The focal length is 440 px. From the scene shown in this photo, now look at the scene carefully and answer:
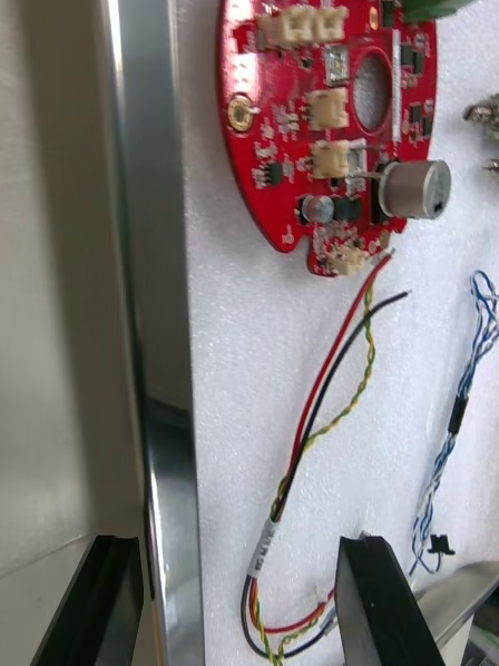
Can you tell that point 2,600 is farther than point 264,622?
No

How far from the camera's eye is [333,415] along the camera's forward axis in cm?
18.4

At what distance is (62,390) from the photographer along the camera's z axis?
0.347 feet

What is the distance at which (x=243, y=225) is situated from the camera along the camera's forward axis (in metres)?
0.126

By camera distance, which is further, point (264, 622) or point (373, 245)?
point (264, 622)

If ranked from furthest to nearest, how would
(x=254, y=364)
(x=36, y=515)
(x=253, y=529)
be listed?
1. (x=253, y=529)
2. (x=254, y=364)
3. (x=36, y=515)

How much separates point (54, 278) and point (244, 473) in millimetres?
97

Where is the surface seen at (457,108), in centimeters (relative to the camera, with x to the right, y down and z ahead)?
(8.7, -9.4, 18.4)

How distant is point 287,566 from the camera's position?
196 millimetres

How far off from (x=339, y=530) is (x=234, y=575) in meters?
0.066

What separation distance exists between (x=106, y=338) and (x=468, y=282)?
197mm

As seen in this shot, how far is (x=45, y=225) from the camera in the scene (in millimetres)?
93

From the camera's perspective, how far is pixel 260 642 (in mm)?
199

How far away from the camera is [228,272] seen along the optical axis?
128 millimetres

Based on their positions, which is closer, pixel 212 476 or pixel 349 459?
pixel 212 476

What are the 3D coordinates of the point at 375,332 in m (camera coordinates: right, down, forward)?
(0.054, 0.000, 0.189)

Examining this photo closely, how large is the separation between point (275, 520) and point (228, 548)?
0.068 ft

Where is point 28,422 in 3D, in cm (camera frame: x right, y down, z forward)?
(-5.3, 2.1, 10.3)

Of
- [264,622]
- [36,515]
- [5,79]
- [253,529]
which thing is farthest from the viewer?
[264,622]

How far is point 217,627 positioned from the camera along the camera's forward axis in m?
0.176

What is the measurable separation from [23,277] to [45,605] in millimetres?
93

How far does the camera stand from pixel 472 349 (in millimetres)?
258

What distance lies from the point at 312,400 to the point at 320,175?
0.083 m
